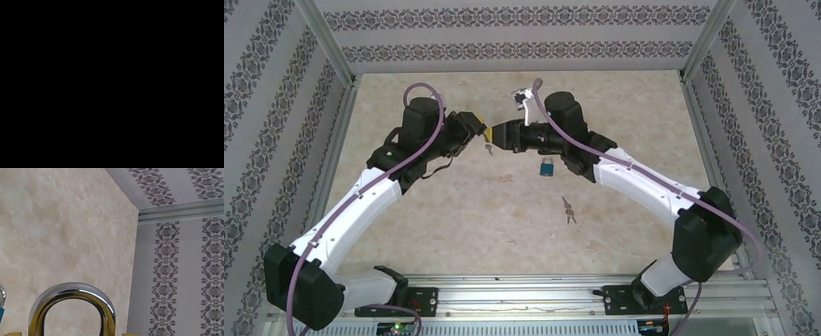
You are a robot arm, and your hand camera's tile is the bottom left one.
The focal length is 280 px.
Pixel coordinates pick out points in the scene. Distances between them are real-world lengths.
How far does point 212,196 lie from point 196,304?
297mm

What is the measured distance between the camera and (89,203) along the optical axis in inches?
24.43

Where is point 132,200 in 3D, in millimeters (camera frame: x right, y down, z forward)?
(57, -149, 841)

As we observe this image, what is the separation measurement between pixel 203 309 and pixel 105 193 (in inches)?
15.35

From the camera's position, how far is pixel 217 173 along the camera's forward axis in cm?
72.6

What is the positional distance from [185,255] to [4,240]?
577mm

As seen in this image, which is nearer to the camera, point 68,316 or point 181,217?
point 68,316

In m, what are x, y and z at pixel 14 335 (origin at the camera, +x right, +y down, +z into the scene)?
(-0.031, 0.026, 0.085)

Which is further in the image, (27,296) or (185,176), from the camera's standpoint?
(185,176)

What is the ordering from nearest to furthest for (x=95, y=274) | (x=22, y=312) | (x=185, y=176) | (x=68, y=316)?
(x=22, y=312)
(x=68, y=316)
(x=95, y=274)
(x=185, y=176)

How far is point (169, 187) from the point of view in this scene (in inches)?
31.60

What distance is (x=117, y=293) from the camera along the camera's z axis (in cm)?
72.5

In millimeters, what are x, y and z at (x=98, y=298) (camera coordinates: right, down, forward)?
(-4, 13, 82)

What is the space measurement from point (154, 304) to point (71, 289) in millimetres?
775

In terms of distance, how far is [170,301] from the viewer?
81.6 cm

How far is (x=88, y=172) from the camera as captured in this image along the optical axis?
0.620 metres

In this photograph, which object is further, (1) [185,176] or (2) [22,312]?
(1) [185,176]

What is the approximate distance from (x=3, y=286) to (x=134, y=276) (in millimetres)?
545

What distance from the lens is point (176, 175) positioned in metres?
0.747

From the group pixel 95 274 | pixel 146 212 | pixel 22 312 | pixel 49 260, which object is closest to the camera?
pixel 22 312

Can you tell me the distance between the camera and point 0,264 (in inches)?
15.25

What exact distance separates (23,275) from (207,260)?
0.551 m

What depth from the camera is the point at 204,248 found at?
828 millimetres
